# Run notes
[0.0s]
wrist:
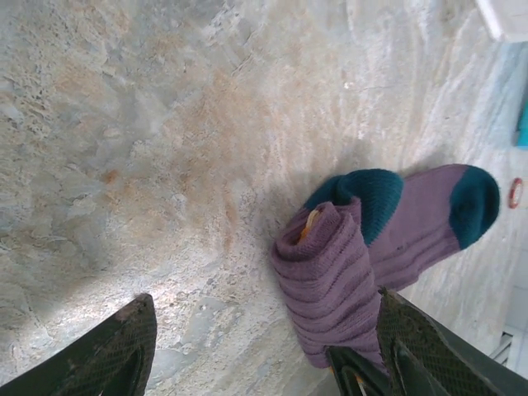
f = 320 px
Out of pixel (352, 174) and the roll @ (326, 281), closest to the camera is the roll @ (326, 281).
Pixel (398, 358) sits 8.3 cm from the camera.
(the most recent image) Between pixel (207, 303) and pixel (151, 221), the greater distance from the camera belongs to pixel (207, 303).
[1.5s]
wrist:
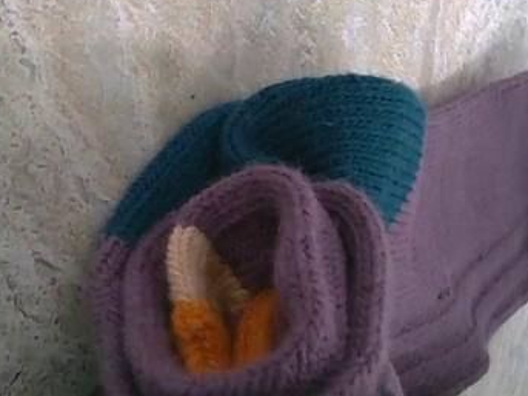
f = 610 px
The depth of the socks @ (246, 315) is 8.2 cm.
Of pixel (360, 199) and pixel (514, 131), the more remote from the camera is pixel (514, 131).
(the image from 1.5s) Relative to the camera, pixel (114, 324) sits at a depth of 8.0 cm.
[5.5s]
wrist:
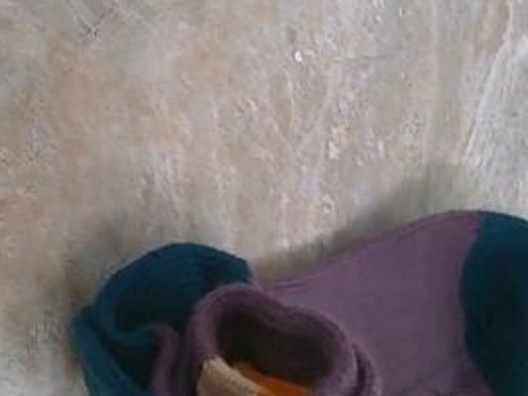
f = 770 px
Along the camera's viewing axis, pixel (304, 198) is 21.6 cm out.
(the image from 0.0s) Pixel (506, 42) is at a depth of 30.0 cm.
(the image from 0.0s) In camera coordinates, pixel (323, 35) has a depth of 15.2 cm.
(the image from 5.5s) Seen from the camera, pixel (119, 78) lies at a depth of 16.6 cm.
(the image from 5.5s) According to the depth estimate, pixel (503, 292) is 26.6 cm from the camera.
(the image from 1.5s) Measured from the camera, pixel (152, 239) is 8.5 cm away.
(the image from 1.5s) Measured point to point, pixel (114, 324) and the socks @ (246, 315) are 1.8 cm apart.
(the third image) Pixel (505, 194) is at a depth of 30.5 cm.
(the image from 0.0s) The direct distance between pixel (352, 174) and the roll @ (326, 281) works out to 5.9 cm.
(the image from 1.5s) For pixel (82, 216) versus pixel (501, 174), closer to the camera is pixel (82, 216).
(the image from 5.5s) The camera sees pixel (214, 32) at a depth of 18.7 cm.
